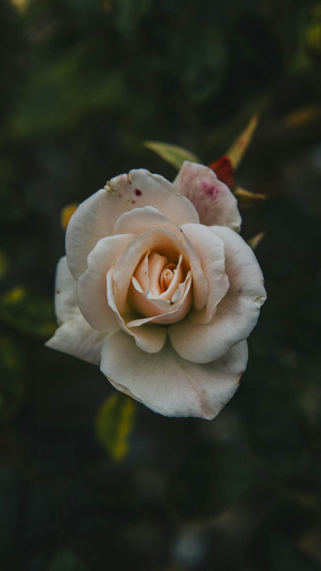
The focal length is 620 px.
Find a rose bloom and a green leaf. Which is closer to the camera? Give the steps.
Rose bloom: at (160, 289), depth ≈ 19.7 cm
Green leaf: at (115, 424), depth ≈ 25.8 cm
Comparison: 19.7 < 25.8
Closer to the camera: rose bloom
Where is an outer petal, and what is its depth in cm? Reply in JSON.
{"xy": [172, 377], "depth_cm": 19.7}
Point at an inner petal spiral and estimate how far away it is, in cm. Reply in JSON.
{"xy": [160, 286], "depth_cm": 19.8}
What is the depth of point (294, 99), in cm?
37.4
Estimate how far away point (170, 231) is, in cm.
19.4
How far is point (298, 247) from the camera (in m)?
0.325
